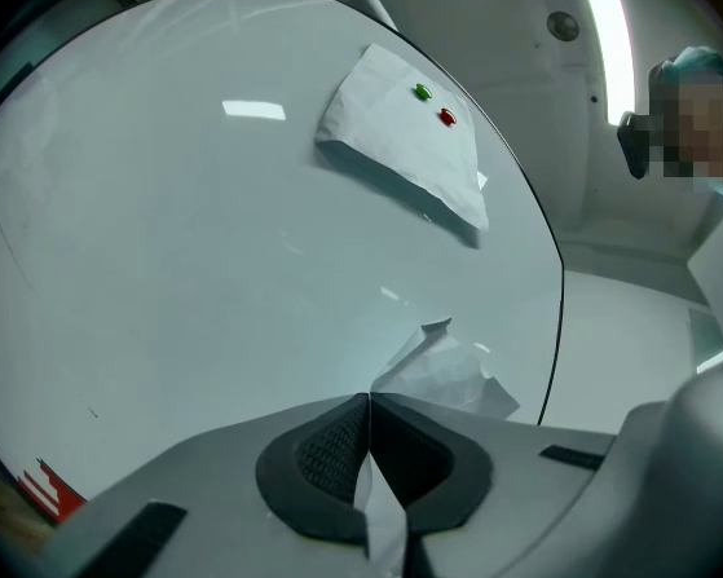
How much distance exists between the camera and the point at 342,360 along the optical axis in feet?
0.389

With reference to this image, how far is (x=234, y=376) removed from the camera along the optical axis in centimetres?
9.0

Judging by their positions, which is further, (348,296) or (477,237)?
(477,237)

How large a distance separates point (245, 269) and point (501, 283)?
0.273 m

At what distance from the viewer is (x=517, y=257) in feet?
0.846

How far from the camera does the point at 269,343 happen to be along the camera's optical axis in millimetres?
102

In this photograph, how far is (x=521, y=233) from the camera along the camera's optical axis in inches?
11.15

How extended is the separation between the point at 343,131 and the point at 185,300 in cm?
15.5

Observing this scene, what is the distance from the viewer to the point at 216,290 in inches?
3.64

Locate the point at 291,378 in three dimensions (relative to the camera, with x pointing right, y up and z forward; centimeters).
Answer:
(-4.1, -5.2, 10.4)

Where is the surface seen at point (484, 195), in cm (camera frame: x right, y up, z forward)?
(16.9, 13.1, 23.0)

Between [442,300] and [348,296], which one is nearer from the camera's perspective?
[348,296]

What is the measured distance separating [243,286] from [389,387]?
4.69 inches

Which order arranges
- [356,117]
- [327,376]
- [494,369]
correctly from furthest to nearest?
1. [494,369]
2. [356,117]
3. [327,376]

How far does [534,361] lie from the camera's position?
0.267 m

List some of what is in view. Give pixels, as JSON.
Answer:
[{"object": "paper", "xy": [448, 370]}, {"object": "person", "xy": [701, 109]}]

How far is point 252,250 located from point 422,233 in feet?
0.433

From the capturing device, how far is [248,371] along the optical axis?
9.4 cm
